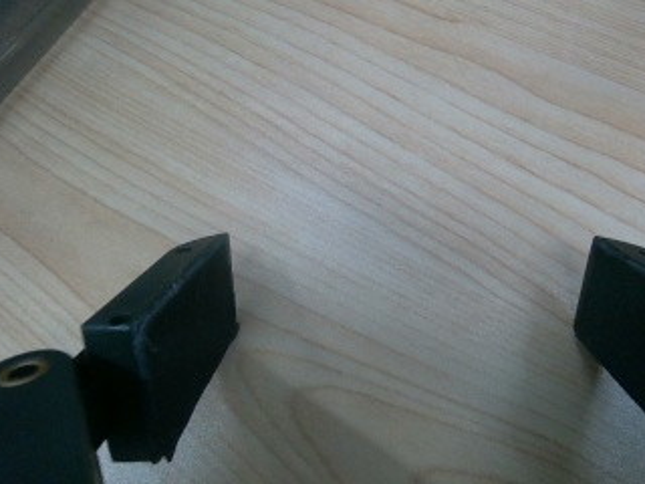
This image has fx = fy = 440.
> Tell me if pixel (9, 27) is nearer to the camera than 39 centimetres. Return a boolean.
True
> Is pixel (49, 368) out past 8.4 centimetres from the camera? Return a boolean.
False
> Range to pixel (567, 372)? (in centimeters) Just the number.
9
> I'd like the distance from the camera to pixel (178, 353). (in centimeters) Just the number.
7
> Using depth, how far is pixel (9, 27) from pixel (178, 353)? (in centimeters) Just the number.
15
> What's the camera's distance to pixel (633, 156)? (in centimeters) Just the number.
12
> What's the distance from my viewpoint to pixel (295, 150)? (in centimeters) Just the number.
13
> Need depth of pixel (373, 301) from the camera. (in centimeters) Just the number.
10
